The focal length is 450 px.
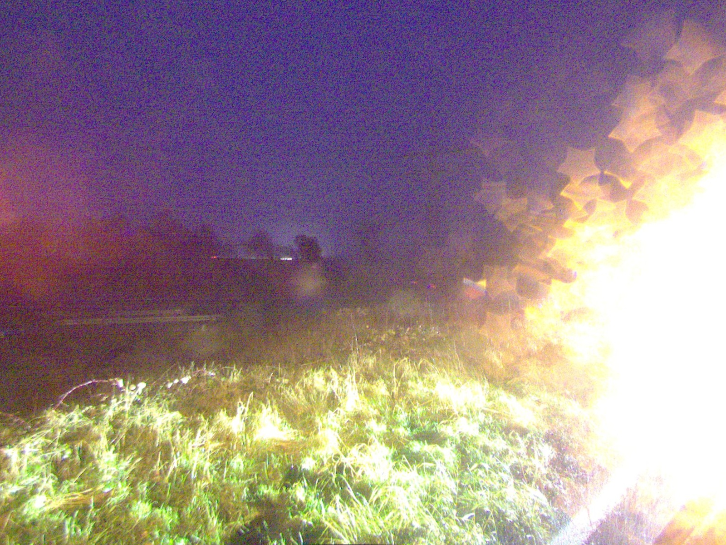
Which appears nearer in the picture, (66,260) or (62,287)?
(62,287)

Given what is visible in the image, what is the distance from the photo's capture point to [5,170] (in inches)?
755

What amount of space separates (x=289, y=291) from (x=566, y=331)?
61.1 metres

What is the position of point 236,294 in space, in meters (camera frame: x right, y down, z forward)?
(-17.37, 2.86, 60.94)

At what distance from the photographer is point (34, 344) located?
22861 millimetres

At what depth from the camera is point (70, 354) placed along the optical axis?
23726 mm

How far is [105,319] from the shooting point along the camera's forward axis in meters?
27.3

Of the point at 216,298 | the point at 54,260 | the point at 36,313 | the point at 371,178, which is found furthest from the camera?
the point at 54,260

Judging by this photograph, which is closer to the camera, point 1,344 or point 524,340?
point 524,340

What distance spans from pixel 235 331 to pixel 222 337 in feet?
6.44

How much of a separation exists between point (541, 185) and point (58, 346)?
2807 centimetres

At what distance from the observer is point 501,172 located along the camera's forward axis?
2.28 metres

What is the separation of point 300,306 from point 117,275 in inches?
1854

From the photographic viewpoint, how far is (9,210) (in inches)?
1172

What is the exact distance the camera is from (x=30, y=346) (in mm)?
22383

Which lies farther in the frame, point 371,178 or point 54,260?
point 54,260

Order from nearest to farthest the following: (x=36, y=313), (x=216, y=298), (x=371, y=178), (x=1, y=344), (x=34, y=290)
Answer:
(x=371, y=178), (x=1, y=344), (x=36, y=313), (x=216, y=298), (x=34, y=290)

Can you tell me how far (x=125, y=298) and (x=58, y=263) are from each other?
2391cm

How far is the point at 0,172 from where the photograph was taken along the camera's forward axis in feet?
61.5

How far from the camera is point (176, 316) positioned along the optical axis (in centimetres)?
2773

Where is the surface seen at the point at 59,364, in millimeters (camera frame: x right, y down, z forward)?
(-15411, 4497, 22367)

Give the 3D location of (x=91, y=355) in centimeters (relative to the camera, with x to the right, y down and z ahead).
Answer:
(-1532, 452, 2497)

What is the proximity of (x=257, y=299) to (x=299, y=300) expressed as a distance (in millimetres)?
5087
